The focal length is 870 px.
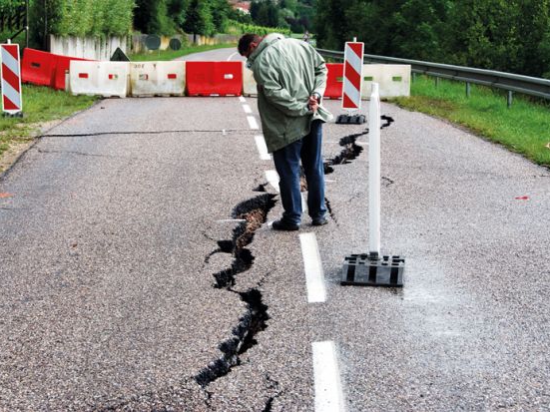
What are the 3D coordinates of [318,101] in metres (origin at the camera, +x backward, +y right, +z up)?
(-7.11, 0.36, 0.86)

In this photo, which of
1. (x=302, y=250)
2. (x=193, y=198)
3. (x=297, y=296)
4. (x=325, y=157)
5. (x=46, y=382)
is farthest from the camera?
(x=325, y=157)

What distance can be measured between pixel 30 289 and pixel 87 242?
126 centimetres

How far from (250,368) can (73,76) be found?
17.6 metres

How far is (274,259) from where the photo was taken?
20.2 feet

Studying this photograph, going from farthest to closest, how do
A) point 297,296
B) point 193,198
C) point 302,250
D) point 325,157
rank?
1. point 325,157
2. point 193,198
3. point 302,250
4. point 297,296

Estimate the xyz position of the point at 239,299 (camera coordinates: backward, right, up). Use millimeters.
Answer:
(-5250, -216, -565)

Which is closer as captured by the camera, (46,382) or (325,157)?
(46,382)

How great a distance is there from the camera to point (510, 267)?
592 cm

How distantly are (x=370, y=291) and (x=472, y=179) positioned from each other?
4.37m

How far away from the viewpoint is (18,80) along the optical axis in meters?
14.8

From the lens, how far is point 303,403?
3.75m

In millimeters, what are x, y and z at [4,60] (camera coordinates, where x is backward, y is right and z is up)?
(-14630, -4543, 2447)

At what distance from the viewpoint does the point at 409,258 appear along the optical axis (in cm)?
621

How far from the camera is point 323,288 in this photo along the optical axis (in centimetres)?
545

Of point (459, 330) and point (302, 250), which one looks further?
point (302, 250)

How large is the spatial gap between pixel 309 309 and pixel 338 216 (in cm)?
260

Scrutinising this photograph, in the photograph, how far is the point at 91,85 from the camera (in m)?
20.7

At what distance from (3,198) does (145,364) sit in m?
4.83

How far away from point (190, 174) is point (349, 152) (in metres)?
2.48

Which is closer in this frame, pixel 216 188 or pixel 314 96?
pixel 314 96

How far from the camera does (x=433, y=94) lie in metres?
20.6

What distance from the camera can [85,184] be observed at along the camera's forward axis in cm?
916
